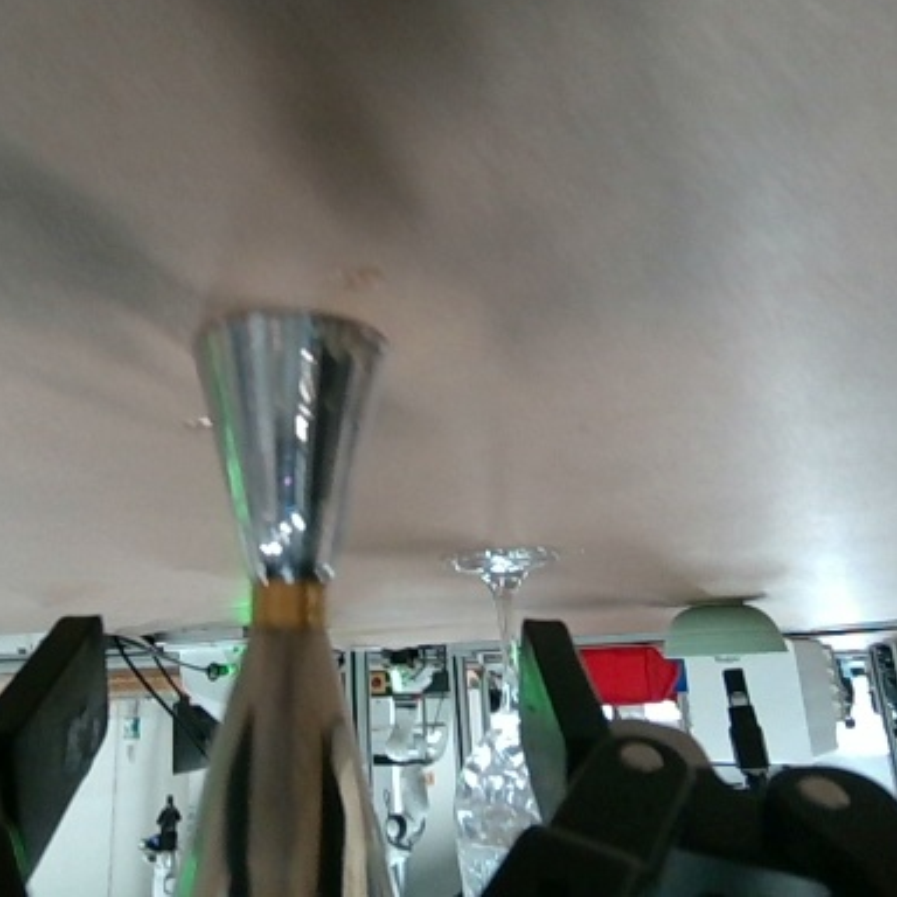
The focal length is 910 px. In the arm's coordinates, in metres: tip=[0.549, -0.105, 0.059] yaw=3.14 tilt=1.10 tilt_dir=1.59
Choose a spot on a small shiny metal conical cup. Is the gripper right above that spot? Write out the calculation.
Small shiny metal conical cup: at (283, 814)
Going straight down, the gripper lands at: (307, 604)
Offset right in the image ≈ -0.004 m
Offset up in the image ≈ 0.015 m (measured parallel to the ground, though from here the point appears below the landing spot)
Image right, in the arm's axes = (cos(yaw), sin(yaw)) = (cos(3.14), sin(3.14)) = (-1.000, 0.002)
Image up, in the arm's axes = (-sin(yaw), cos(yaw)) = (-0.002, -1.000)
Move = offset right * image right + offset up * image up = -0.004 * (-1.000, 0.002) + 0.015 * (-0.002, -1.000) = (0.004, -0.015) m
New position = tip + move = (0.549, -0.105) + (0.004, -0.015) = (0.553, -0.120) m
Length of the move = sqrt(0.004^2 + (-0.015)^2) = 0.016 m
Lined up (within 0.02 m)? 0.016 < 0.02, so yes
